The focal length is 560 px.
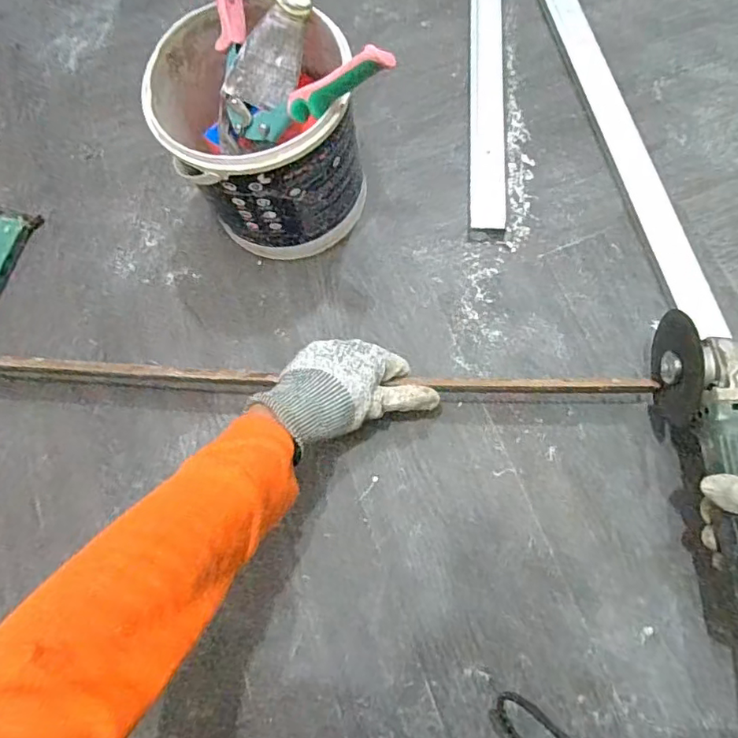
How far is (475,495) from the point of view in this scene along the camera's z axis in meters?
0.554

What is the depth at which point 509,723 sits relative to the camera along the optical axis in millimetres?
508

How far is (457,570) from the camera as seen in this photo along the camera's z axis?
1.769ft

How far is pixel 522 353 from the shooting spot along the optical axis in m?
0.582

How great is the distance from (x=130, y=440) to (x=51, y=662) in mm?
344

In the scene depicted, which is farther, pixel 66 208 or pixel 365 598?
pixel 66 208

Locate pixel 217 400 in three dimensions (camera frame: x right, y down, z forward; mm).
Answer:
(-157, 31, 591)

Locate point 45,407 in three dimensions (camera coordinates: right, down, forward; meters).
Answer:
(-0.337, 0.038, 0.601)

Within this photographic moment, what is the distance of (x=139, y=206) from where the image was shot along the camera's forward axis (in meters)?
0.650

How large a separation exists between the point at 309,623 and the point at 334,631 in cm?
2.4

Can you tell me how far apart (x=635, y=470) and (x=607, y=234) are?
0.255m

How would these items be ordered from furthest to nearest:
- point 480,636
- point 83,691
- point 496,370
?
point 496,370 > point 480,636 > point 83,691

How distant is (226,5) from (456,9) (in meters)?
0.355

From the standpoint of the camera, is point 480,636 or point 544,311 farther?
point 544,311

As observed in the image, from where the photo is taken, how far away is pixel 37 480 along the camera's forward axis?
59.6 cm

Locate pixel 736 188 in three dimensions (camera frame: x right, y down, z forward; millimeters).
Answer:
(420, -206, 603)

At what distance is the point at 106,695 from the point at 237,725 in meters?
0.308

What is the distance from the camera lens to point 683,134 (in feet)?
2.034

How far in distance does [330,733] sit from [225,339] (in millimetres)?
383

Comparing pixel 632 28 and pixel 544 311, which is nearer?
pixel 544 311

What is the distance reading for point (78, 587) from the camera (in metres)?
0.294

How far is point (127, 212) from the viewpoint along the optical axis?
64.7cm

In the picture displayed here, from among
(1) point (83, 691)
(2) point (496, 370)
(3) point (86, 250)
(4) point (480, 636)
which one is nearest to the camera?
(1) point (83, 691)
